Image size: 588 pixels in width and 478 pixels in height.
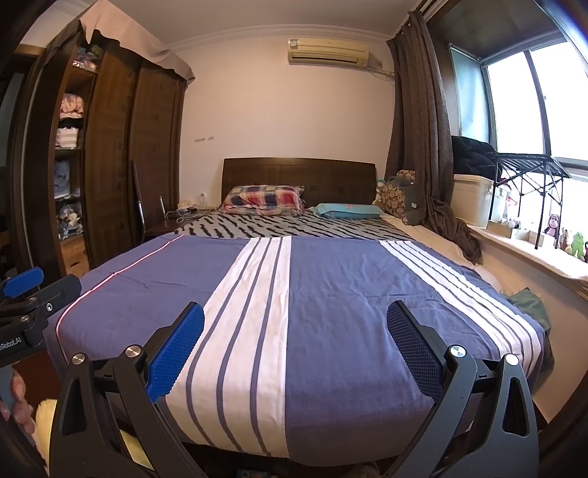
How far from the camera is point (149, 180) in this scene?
1.64 meters

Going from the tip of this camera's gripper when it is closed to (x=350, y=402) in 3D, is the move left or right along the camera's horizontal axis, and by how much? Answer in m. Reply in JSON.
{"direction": "right", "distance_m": 0.085}

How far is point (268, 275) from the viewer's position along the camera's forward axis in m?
0.69

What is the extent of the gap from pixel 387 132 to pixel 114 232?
8.533 feet

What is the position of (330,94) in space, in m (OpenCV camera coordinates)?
(0.373, -1.464, 1.889)

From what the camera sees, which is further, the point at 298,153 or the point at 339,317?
the point at 298,153

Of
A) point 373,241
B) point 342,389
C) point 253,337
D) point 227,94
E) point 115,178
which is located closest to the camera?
point 342,389

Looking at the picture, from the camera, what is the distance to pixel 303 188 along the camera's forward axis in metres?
2.05

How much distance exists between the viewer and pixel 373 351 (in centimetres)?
34.7

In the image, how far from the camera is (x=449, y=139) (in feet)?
3.80

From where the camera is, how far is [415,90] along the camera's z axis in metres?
1.32

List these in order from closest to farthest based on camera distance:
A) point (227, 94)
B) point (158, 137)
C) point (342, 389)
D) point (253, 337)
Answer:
1. point (342, 389)
2. point (253, 337)
3. point (158, 137)
4. point (227, 94)

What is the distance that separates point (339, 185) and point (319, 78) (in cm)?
115.0

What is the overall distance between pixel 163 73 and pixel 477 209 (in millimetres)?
2804

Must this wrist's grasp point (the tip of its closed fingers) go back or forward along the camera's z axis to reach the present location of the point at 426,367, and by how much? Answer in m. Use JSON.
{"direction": "back", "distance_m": 0.062}

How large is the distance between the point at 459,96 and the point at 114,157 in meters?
2.81

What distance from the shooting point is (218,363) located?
0.32 metres

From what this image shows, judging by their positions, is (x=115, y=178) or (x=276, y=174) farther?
(x=276, y=174)

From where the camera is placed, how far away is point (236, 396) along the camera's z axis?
27.4cm

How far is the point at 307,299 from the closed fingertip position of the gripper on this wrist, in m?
0.43

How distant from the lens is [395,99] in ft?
5.74

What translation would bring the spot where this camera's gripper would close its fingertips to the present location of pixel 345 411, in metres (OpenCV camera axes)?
(0.076, 0.215, 0.132)

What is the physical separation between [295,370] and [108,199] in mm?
1699

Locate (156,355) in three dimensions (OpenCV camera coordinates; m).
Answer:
(-0.050, 0.042, 0.065)

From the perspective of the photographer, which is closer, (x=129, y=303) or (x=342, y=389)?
(x=342, y=389)

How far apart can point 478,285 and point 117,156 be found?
2227 millimetres

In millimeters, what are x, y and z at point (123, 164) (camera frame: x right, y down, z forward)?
(-1321, -604, 1315)
